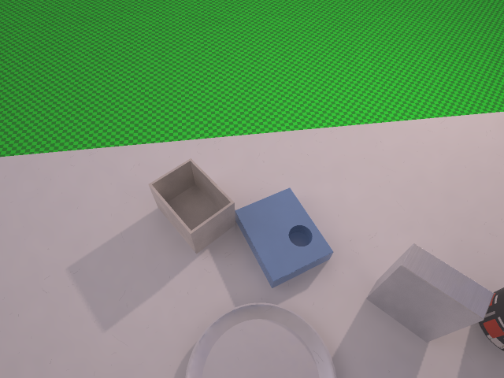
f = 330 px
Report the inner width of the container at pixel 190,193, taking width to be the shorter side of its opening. 5.8 centimetres
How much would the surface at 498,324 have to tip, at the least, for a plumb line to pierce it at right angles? 90°
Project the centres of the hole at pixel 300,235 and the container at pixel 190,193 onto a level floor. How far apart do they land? 14.0 centimetres
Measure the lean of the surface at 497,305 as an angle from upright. 0°
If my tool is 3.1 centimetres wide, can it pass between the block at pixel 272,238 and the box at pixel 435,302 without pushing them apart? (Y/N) Y
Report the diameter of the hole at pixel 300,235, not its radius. 2.9 centimetres
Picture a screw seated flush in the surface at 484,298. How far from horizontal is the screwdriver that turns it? 90°
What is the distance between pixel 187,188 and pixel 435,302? 32.4 centimetres
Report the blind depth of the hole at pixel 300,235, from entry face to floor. 2.0 centimetres
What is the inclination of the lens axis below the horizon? 56°
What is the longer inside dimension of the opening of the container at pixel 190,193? 8.3 centimetres
